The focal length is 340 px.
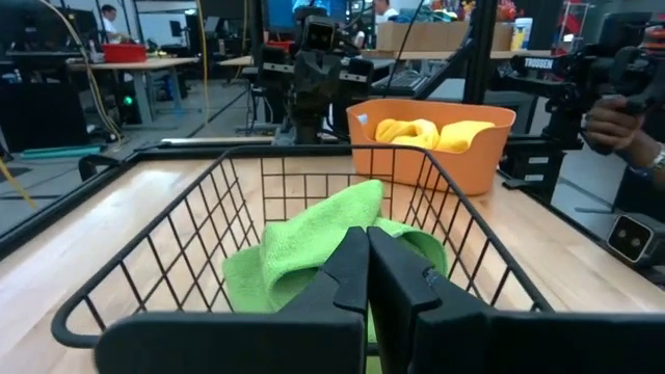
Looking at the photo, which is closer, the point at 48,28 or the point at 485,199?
the point at 485,199

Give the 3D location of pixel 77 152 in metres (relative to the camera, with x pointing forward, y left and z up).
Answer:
(4.134, 3.200, 0.481)

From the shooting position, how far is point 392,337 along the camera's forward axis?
7.7 centimetres

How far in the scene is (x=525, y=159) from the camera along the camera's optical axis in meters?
0.811

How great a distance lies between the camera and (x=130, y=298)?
0.345 meters

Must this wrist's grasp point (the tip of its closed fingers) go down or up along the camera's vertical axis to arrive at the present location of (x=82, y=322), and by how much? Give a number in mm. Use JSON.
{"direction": "down", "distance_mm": 106}

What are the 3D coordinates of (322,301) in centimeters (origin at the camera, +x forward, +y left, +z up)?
(6.2, 0.2, -2.0)

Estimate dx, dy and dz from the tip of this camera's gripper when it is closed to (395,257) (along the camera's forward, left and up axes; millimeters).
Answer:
(-27, -5, 3)

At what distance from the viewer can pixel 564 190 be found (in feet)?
10.140

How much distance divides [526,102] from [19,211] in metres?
4.491

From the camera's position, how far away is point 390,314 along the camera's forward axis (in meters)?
0.078

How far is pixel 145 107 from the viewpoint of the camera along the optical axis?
5.194m

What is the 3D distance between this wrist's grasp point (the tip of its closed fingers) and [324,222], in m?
0.176

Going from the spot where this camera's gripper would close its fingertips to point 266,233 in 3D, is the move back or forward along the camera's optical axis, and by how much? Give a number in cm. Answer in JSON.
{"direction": "forward", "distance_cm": 16.9}

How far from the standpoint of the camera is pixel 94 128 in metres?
4.572

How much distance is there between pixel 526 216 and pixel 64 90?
5239 mm

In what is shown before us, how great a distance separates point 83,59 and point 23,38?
568 mm

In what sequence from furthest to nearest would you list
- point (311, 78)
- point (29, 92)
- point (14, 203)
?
point (29, 92) → point (14, 203) → point (311, 78)

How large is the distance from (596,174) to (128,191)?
160.33 inches

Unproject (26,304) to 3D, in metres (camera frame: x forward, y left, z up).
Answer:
(0.338, 0.313, -0.116)

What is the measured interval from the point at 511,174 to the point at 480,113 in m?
0.241

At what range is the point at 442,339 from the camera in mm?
50

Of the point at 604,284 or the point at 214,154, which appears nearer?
the point at 604,284

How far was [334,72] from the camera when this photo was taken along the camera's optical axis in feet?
1.751

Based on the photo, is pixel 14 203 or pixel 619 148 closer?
pixel 619 148

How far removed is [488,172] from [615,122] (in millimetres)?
194

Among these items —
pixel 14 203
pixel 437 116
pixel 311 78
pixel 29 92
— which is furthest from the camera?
pixel 29 92
